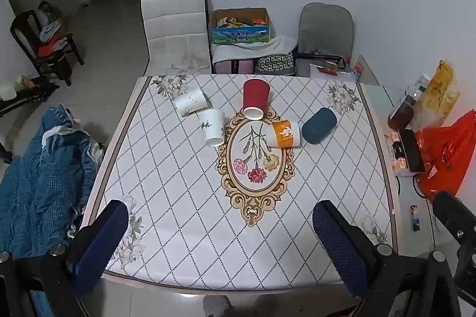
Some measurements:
With x counting up from the image's left edge, would assigning the white cup at pixel (212, 118)'s x to the orange-and-white cup at pixel (284, 133) by mistake give an x that is too large or too small?
A: too small
B: too large
Answer: A
To drag the orange-and-white cup at pixel (284, 133) away from the white cup at pixel (212, 118), should I pull it leftward in the picture?
A: yes
B: no
Answer: B
